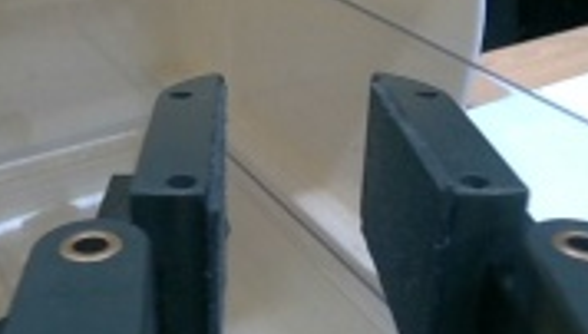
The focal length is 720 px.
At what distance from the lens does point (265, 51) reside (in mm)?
230

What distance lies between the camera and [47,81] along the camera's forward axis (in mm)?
251

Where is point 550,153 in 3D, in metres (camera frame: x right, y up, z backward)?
(0.049, 0.003, -0.142)

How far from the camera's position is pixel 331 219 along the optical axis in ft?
0.69

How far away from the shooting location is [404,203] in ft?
0.32

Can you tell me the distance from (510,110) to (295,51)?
82 mm

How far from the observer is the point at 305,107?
0.22 meters

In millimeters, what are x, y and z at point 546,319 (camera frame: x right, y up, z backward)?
(24, -15, -71)

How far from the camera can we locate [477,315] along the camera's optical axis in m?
0.09

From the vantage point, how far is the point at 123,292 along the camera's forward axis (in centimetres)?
6.8

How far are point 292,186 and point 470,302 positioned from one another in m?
0.14

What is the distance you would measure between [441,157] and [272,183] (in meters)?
0.15

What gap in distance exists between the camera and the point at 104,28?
0.26 metres

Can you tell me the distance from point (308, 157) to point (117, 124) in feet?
0.28

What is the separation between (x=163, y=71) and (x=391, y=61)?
0.12 metres

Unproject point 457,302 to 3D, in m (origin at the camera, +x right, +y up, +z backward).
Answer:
(0.019, -0.016, -0.086)

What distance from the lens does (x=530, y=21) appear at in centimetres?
153.2

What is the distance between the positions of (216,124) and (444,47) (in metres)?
0.08
